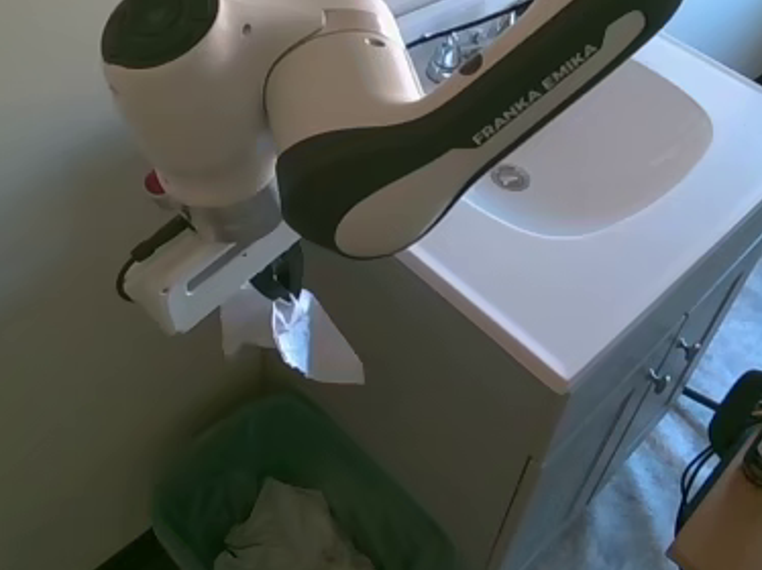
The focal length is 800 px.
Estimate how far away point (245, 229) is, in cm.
54.9
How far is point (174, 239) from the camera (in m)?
0.557
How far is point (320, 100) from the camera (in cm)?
44.2
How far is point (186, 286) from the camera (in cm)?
57.9
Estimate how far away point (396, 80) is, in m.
0.460
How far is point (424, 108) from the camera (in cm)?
42.3
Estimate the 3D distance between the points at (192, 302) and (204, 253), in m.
0.049
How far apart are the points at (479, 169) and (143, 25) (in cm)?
20.1
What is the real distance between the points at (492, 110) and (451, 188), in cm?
5.5
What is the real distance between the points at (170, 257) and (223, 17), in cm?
19.9
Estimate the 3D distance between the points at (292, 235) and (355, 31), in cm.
22.1
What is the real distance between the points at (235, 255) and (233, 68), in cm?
19.3
